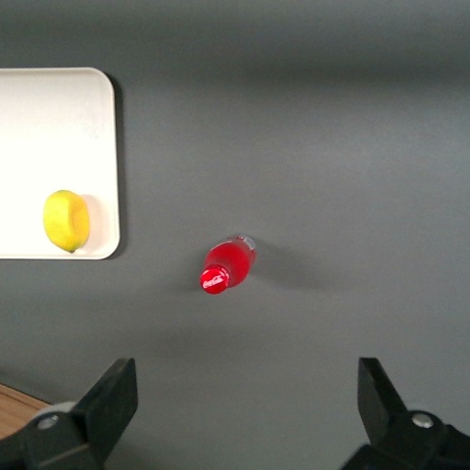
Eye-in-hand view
**Tapping the yellow lemon on its right side as the camera sees it: will that move the yellow lemon away from the bottle at (228, 261)?
(A) no
(B) yes**
(B) yes

**Knock the bottle at (228, 261) into the yellow lemon: which way does the yellow lemon go on camera, left or right?
(A) left
(B) right**
(A) left

